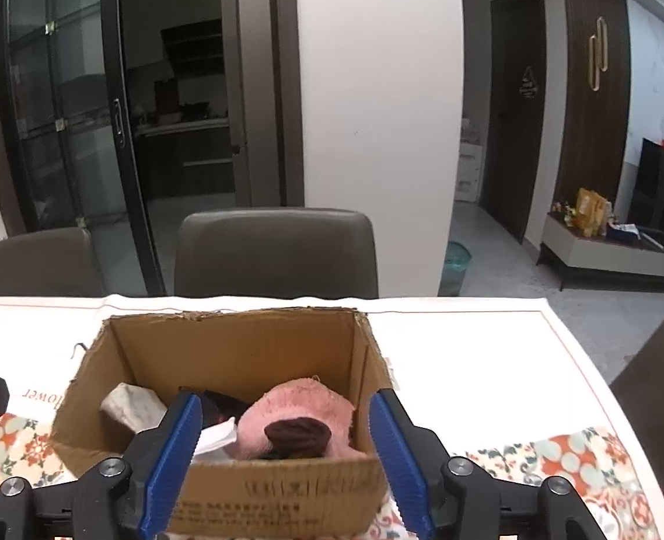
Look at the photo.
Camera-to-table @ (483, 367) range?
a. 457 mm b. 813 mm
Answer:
a.
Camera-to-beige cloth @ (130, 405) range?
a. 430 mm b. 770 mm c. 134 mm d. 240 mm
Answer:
d.
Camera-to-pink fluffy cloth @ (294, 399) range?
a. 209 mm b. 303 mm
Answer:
b.
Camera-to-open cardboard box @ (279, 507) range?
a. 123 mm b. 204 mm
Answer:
b.
